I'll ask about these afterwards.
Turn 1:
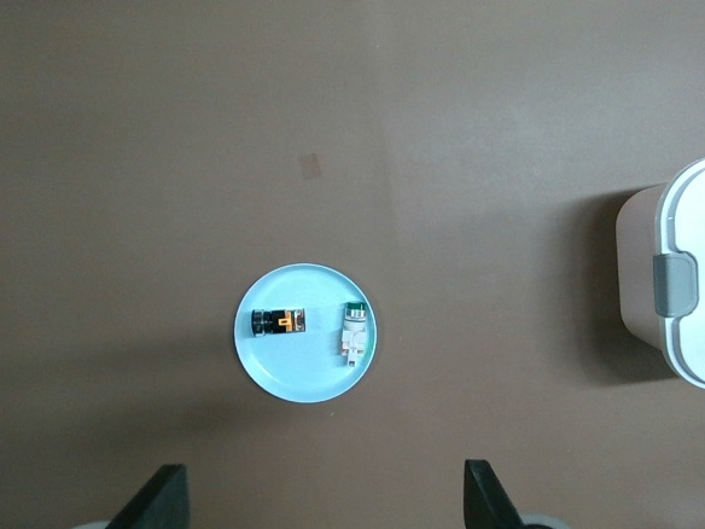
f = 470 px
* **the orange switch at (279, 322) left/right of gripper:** Left
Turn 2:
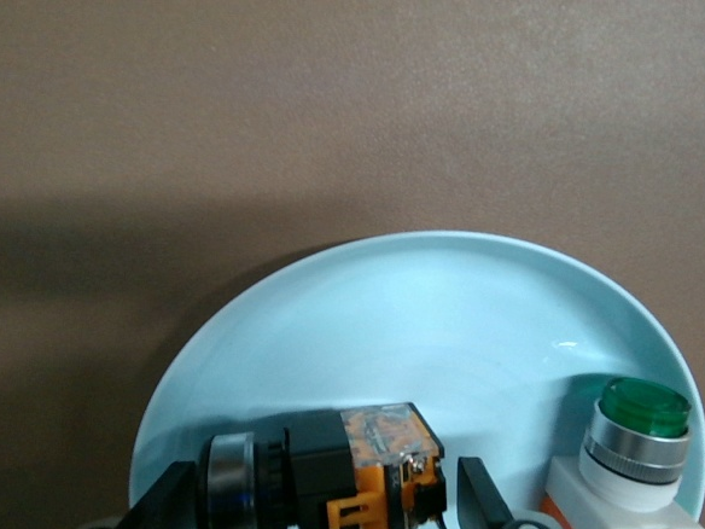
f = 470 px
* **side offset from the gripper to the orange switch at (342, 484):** 0.006 meters right
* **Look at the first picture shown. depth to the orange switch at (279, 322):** 0.599 meters
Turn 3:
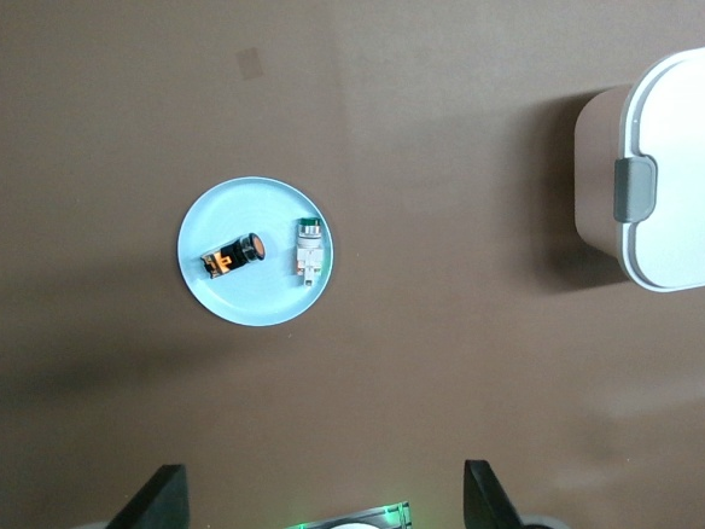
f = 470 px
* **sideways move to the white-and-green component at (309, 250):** 0.049 meters left
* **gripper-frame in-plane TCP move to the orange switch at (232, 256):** 0.138 meters left / 0.073 meters up
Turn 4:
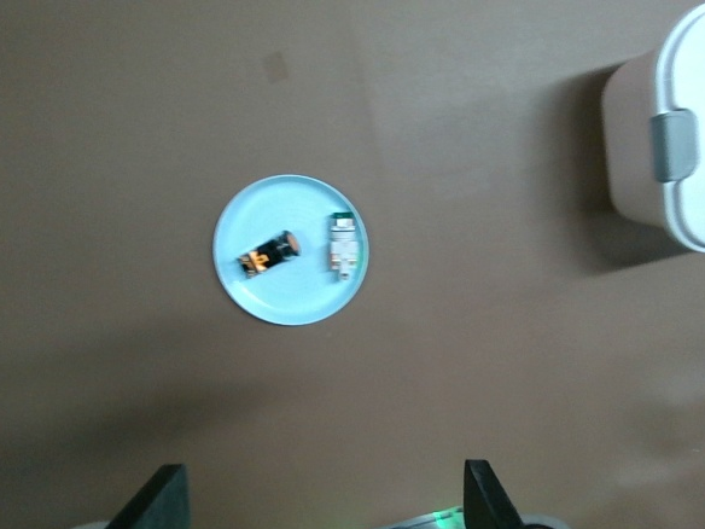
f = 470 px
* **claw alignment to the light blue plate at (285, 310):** 0.084 meters left / 0.005 meters up
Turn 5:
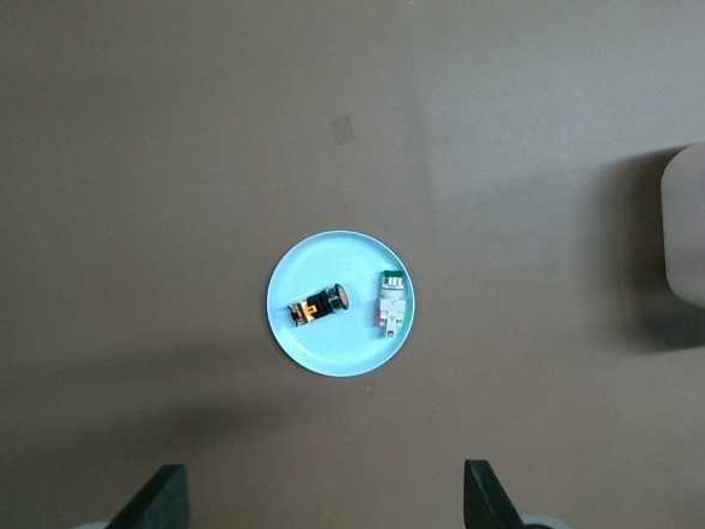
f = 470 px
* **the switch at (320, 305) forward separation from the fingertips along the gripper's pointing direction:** 0.412 meters
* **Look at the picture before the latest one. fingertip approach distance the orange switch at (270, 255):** 0.399 meters
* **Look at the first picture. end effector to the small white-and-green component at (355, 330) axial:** 0.428 meters
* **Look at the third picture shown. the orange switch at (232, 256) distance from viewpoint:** 0.547 meters
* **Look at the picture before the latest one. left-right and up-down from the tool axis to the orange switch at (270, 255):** 0.096 meters left / 0.074 meters up
